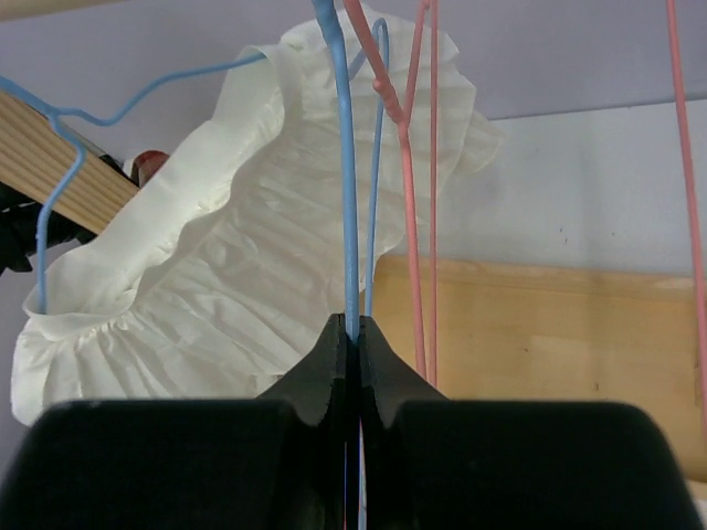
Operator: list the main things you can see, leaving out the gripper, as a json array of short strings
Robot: ["white gathered fabric item", "blue hanger", "pink hangers", "wooden panel", "ridged wooden piece"]
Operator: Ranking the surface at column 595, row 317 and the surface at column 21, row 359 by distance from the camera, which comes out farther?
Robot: The surface at column 595, row 317
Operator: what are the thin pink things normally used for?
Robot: hanging up clothes
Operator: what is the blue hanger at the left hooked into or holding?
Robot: the white ruffled fabric
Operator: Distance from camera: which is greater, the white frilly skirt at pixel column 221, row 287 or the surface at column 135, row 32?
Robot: The surface at column 135, row 32
